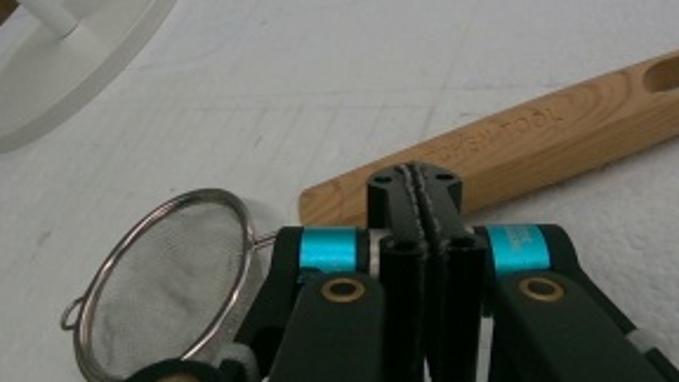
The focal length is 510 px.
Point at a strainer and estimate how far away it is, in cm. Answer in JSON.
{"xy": [178, 277], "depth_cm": 18.1}
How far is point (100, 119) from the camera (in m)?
0.29
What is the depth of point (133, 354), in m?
0.17
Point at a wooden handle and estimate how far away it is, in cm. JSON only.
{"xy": [552, 137], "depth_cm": 11.8}
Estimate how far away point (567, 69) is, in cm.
14.6
